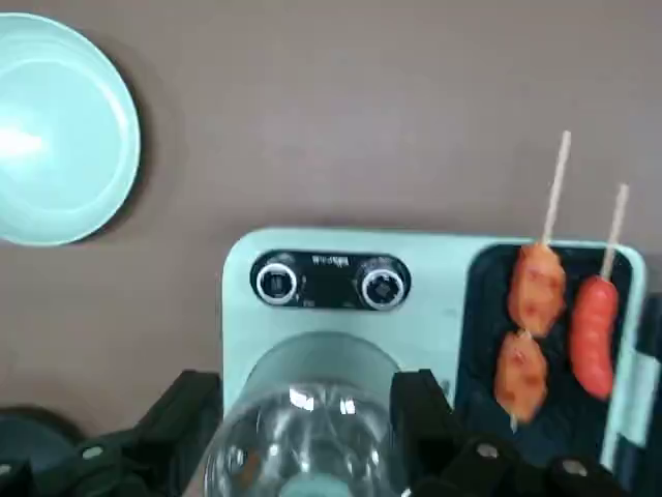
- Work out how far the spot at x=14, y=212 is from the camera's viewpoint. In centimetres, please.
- 38.2 centimetres
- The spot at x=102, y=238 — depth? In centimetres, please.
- 39.3 centimetres
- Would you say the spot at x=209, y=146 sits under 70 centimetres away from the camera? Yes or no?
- yes
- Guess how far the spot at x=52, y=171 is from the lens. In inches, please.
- 14.9 inches
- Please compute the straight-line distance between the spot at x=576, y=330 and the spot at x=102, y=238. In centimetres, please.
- 44.2 centimetres
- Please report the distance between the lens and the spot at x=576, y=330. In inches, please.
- 13.0 inches
